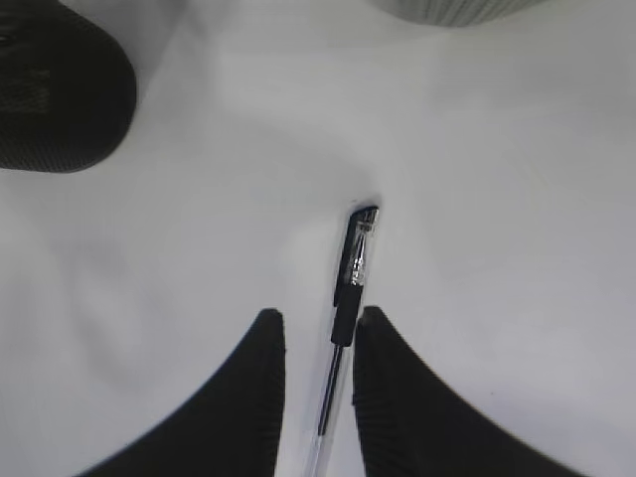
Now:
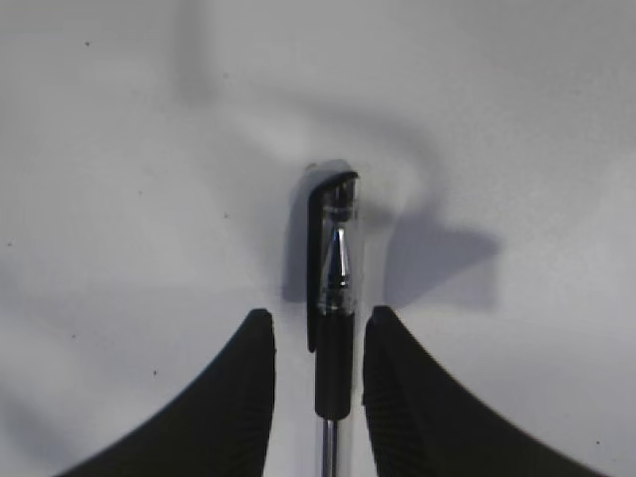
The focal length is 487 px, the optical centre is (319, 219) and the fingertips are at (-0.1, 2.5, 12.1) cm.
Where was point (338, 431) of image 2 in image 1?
[342, 354]
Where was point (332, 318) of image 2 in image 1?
[351, 285]
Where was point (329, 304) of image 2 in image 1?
[351, 277]
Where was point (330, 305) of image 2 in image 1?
[351, 277]
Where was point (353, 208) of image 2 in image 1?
[373, 225]
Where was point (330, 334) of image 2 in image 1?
[348, 293]
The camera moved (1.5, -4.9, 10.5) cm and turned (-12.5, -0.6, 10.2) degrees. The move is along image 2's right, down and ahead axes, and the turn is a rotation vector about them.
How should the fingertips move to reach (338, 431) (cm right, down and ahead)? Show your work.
Match in image 1: (342, 354)
Lens distortion: small
With the camera's turn undone = (342, 354) rotated by (12.5, 0.6, -10.2) degrees = (360, 239)
Disparity in y = 239 − 431 = -192 px
Pixels from centre = 239 − 219 = 20 px
Depth = (focal length × move down − pixels from centre × move ahead) / disparity = (487 × (-4.9) − 20 × 10.5) / (-192) = (-2386.3 − 210) / (-192) = -2596.3 / (-192) = 13.5 cm
Right of the camera = (x − centre x) × depth / focal length = (338 − 319) × 13.5 / 487 = 0.5 cm
Down from the camera = (y − centre y) × depth / focal length = (431 − 219) × 13.5 / 487 = 5.9 cm
From the fingertips = (right, down, depth) − fingertips = (0.5, 5.9, 13.5) − (-0.1, 2.5, 12.1) = (0.6, 3.4, 1.4) cm
Would the fingertips close on that exact spot? no
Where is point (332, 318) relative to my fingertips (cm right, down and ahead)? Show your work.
Match in image 1: (351, 285)
Lens distortion: small
With the camera's turn undone = (351, 285) rotated by (12.5, 0.6, -10.2) degrees = (358, 172)
Disparity in y = 172 − 318 = -146 px
Pixels from centre = 172 − 219 = -47 px
Depth = (focal length × move down − pixels from centre × move ahead) / disparity = (487 × (-4.9) − (-47) × 10.5) / (-146) = (-2386.3 − (-493.5)) / (-146) = -1892.8 / (-146) = 13.0 cm
Right of the camera = (x − centre x) × depth / focal length = (332 − 319) × 13.0 / 487 = 0.3 cm
Down from the camera = (y − centre y) × depth / focal length = (318 − 219) × 13.0 / 487 = 2.6 cm
From the fingertips = (right, down, depth) − fingertips = (0.3, 2.6, 13.0) − (-0.1, 2.5, 12.1) = (0.4, 0.1, 0.9) cm
Would the fingertips close on that exact spot? maybe
